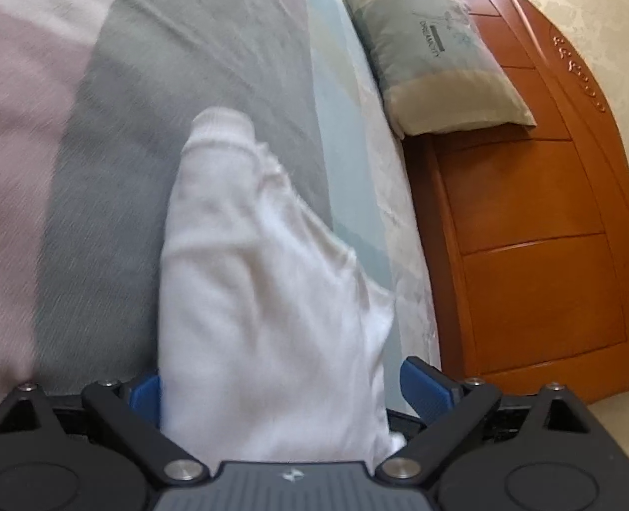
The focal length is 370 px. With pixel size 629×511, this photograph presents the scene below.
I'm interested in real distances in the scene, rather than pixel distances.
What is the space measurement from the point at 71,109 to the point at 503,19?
1291mm

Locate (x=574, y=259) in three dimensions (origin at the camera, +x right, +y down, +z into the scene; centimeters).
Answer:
(57.4, 0.1, 67.4)

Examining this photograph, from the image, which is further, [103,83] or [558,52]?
[558,52]

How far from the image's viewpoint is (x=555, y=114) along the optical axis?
78.1 centimetres

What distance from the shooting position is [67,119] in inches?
4.31

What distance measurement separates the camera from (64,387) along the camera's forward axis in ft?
0.296

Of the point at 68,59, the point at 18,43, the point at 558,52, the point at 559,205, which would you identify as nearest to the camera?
the point at 18,43

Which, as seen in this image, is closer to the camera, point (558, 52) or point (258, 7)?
point (258, 7)

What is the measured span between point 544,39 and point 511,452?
50.95 inches

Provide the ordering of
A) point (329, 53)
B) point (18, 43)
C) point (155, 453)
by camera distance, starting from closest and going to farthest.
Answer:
point (155, 453) → point (18, 43) → point (329, 53)

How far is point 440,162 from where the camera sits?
0.816m

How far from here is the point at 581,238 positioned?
0.683 metres

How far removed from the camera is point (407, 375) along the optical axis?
0.428 ft

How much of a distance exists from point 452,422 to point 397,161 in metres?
0.691

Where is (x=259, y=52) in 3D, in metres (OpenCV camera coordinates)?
(-0.043, -0.168, 0.272)

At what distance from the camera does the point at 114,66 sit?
13.5cm

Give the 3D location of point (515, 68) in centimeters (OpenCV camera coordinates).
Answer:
(57.5, -53.4, 84.3)

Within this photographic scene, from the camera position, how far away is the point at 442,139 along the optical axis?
2.716 feet

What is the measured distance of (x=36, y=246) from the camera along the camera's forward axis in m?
0.092

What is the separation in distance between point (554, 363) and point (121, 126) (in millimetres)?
805

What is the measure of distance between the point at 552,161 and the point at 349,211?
67.9 centimetres

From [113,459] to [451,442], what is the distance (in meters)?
0.071

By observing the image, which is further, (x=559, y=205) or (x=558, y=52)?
(x=558, y=52)
